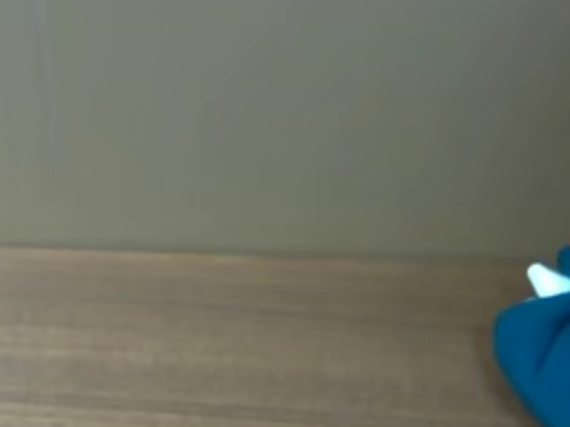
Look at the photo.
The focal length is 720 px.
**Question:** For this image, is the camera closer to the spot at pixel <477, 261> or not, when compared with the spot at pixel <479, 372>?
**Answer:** No.

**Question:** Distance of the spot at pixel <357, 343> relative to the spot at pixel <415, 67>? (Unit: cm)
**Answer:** It's about 21.9 cm.

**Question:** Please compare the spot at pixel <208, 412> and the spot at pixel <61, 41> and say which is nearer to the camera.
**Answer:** The spot at pixel <208, 412> is nearer the lens.

